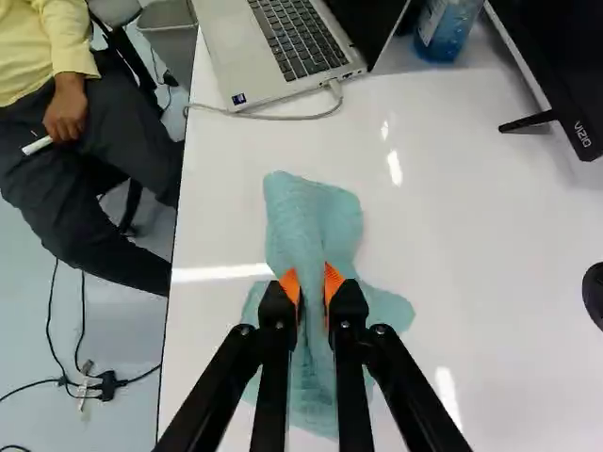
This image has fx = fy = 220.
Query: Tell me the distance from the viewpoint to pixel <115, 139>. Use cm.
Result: About 56.9 cm.
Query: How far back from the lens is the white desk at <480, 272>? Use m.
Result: About 0.249 m.
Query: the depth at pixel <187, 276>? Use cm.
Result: About 25.1 cm.
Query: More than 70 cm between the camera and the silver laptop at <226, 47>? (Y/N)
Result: N.
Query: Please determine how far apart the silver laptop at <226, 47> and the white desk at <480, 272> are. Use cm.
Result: About 48.7 cm.
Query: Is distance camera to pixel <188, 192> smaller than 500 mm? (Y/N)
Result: Y.
